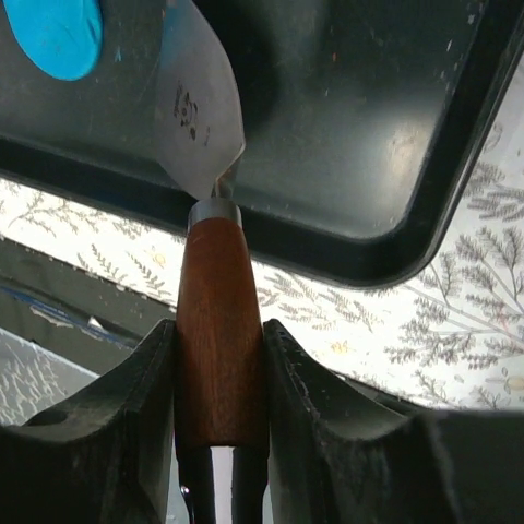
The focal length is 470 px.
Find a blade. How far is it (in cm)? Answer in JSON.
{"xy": [197, 109], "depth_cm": 20.8}
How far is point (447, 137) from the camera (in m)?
0.197
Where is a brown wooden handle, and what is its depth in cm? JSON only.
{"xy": [223, 366], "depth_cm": 11.8}
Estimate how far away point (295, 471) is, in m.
0.074
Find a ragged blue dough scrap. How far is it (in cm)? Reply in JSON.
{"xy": [56, 26], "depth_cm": 24.2}
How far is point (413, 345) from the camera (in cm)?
26.8
